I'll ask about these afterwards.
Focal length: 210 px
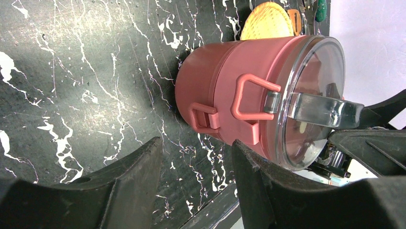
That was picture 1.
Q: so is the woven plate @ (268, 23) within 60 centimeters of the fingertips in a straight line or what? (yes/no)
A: Yes.
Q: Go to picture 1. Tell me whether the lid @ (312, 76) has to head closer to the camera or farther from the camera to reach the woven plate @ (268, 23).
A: Farther.
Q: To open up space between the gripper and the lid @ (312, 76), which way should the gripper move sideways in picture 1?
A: Left.
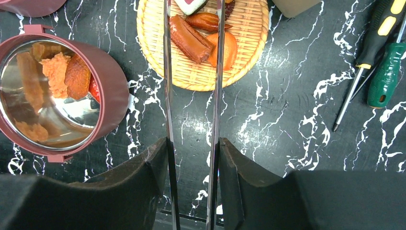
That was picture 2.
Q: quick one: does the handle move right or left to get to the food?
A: Left.
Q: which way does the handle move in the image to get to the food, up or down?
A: Up.
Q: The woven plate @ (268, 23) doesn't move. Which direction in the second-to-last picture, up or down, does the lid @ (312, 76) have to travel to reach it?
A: Up.
